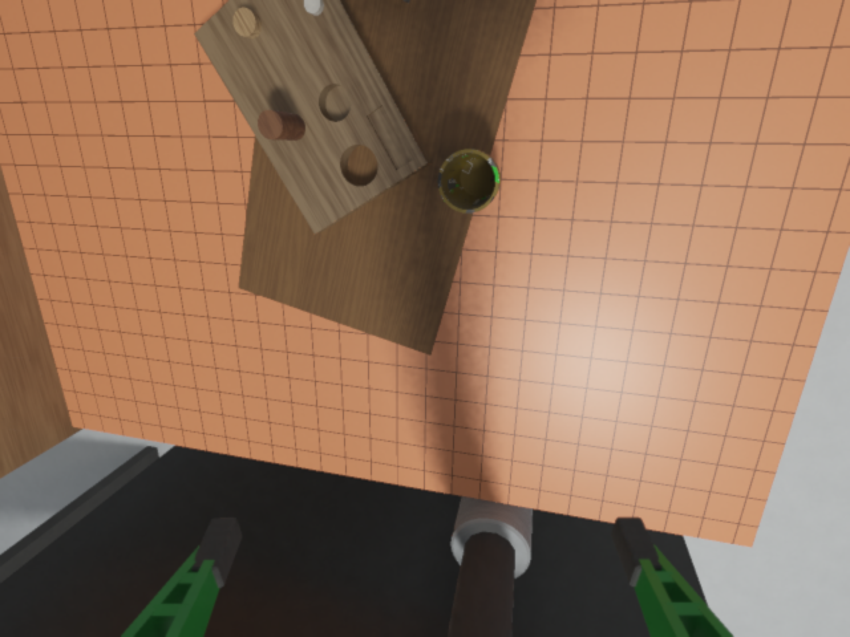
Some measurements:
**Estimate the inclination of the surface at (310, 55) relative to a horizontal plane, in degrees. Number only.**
0

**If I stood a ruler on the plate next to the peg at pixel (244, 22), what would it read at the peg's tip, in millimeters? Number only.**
9

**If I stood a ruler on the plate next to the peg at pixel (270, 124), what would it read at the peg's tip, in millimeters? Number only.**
40

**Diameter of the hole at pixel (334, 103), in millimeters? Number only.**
30

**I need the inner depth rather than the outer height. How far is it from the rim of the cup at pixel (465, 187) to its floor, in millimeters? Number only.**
59

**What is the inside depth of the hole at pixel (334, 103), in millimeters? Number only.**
15

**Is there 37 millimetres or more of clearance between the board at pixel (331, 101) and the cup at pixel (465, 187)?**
no

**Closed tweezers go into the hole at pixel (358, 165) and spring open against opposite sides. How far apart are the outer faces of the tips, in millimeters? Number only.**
36

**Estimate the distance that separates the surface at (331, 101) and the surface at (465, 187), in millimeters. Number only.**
144

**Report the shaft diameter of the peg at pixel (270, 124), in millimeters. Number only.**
23

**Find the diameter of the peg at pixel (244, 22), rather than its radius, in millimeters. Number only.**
21

